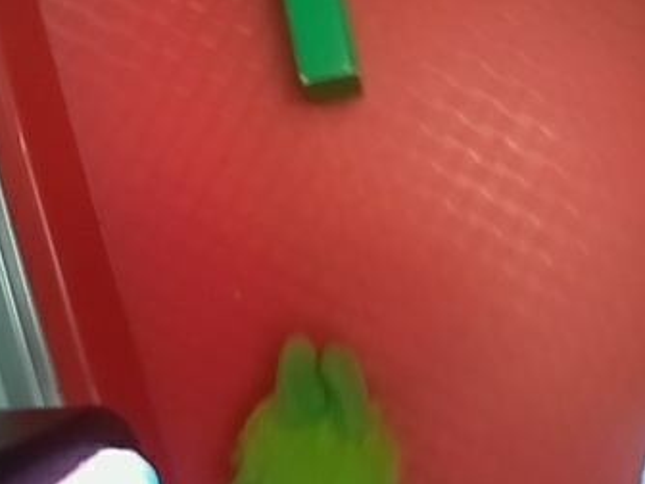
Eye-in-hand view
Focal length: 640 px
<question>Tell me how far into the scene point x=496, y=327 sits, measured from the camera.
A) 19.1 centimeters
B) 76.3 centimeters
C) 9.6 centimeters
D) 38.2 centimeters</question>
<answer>A</answer>
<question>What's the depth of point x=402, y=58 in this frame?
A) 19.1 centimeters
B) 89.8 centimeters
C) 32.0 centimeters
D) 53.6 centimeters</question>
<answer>A</answer>
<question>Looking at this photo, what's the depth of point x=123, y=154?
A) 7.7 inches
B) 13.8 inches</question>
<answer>A</answer>
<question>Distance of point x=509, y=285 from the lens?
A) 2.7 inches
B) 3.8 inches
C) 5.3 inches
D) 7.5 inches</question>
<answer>D</answer>
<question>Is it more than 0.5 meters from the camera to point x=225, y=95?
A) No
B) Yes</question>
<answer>A</answer>
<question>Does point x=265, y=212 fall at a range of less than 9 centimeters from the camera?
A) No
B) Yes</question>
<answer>A</answer>
